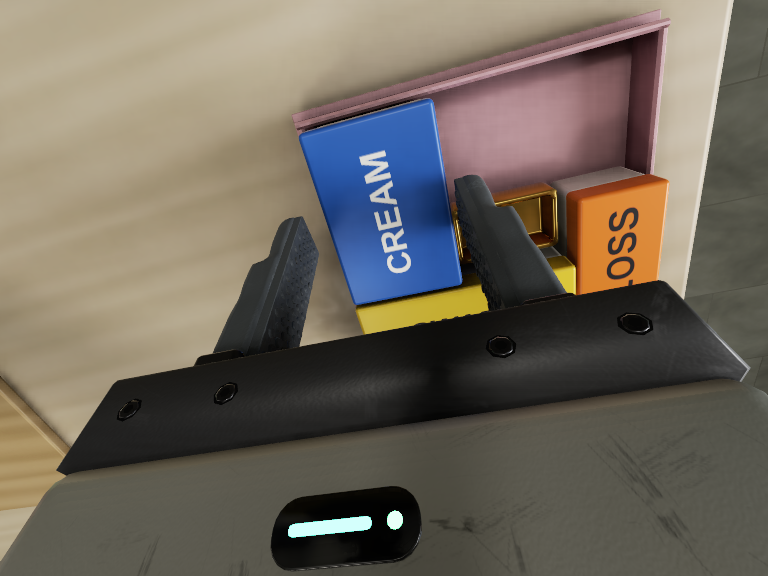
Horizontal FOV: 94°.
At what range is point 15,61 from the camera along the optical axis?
16.6cm

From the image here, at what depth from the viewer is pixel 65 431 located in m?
0.290

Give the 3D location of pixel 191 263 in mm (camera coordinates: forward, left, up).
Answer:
(213, 115, 15)

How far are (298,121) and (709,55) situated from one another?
0.598 ft

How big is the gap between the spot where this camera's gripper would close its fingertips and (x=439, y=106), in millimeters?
60

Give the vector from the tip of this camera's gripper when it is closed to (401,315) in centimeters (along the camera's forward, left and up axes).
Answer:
(2.3, -0.9, -4.2)

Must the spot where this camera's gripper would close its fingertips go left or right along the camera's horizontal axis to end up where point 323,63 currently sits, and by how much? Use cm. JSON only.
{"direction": "left", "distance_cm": 2.7}

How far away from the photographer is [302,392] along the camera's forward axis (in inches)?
2.46

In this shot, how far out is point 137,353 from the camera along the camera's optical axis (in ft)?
0.814

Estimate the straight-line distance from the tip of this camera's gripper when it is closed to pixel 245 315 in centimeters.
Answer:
7.1

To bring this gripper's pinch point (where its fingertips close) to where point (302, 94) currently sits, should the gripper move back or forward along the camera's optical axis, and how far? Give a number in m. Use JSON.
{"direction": "forward", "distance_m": 0.019}

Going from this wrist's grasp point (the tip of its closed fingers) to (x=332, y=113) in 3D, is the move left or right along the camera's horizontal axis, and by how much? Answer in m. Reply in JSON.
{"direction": "left", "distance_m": 0.021}

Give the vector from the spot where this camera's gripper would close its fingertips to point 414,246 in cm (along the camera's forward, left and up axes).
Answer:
(0.6, -1.4, -1.1)

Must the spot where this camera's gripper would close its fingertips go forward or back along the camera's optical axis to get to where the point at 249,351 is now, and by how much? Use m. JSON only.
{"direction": "back", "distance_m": 0.056}

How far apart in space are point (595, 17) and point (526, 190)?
7.4 centimetres

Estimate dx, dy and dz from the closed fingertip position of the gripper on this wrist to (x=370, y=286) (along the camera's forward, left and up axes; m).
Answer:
(0.016, 0.005, -0.028)

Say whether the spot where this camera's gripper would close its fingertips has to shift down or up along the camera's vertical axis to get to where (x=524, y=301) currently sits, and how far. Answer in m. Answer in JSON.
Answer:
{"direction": "down", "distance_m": 0.032}

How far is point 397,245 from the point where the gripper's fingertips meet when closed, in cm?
1.4

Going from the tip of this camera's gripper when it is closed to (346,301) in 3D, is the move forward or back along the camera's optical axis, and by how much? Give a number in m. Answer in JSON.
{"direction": "forward", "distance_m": 0.072}

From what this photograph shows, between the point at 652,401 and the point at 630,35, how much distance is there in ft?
0.491
